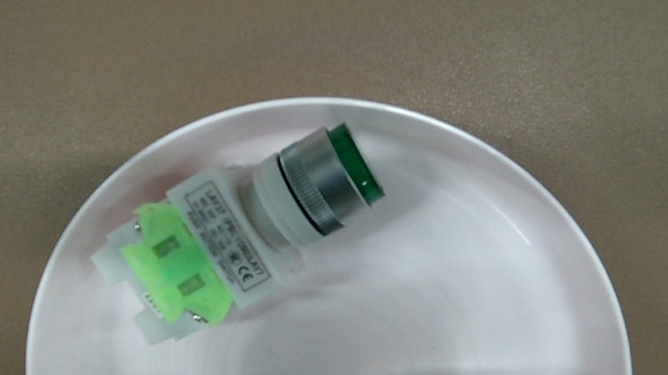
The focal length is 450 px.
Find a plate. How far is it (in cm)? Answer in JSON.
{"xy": [466, 286], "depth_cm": 14.4}
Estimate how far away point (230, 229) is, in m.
0.116
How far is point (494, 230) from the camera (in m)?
0.137
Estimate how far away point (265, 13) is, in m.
0.132
